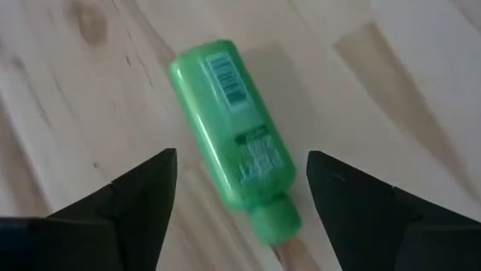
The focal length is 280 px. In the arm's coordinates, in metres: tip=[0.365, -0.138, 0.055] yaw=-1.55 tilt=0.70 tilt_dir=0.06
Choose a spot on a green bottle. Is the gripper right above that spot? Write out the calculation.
Green bottle: pixel (232, 126)
Going straight down, the gripper lands at: (243, 172)
Error right in the image ≈ -0.005 m
Error up in the image ≈ 0.020 m
Image right, in the arm's axes = (cos(yaw), sin(yaw)) = (cos(-1.55), sin(-1.55)) = (0.021, -1.000)
Image up, in the arm's axes = (-sin(yaw), cos(yaw)) = (1.000, 0.021)
Move = error right × image right + error up × image up = -0.005 × (0.021, -1.000) + 0.020 × (1.000, 0.021) = (0.020, 0.005) m
Target = tip + move = (0.365, -0.138) + (0.020, 0.005) = (0.385, -0.133) m
Distance to move = √(0.020² + 0.005²) = 0.021 m
Lined up (within 0.02 m)? 0.021 ≥ 0.02, so no
